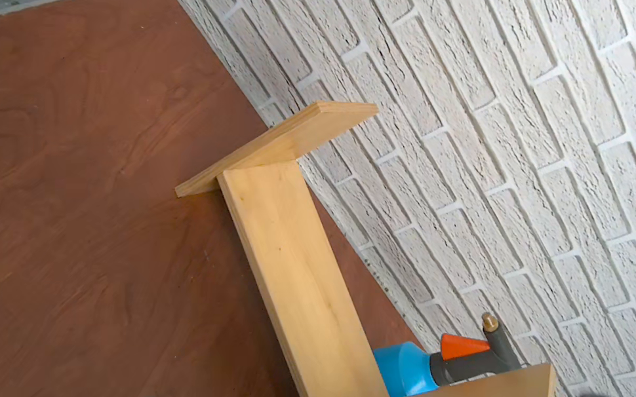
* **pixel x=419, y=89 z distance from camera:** 0.67 meters.
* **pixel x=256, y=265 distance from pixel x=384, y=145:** 0.34 meters.
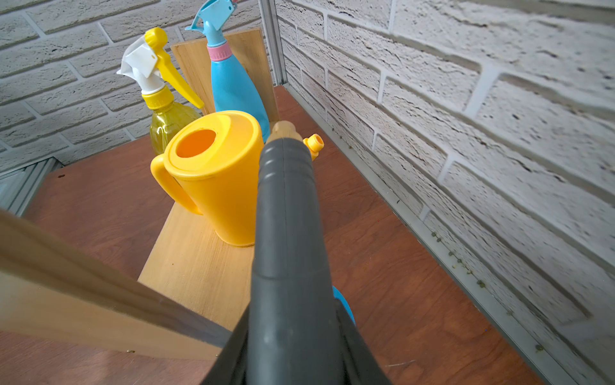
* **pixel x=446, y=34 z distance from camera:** 0.21 meters.
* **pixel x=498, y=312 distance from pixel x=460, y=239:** 0.09 meters.
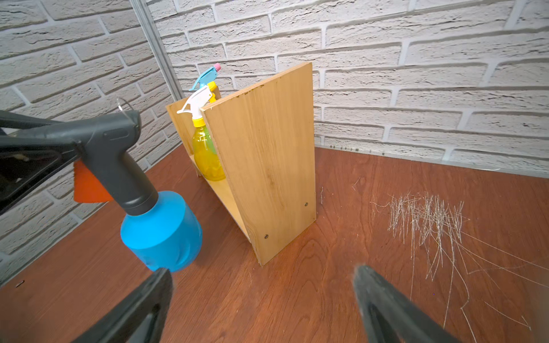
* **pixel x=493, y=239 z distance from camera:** 0.33 meters.
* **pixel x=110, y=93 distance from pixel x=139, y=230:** 0.59 meters.
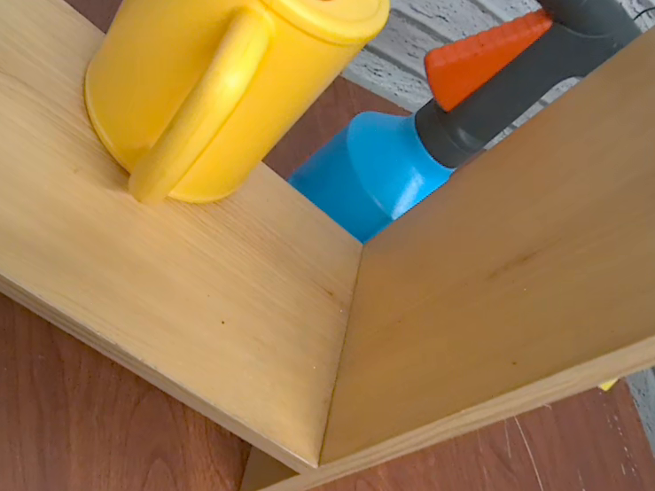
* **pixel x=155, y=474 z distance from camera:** 0.30 meters.
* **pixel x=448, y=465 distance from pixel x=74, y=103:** 0.35 meters.
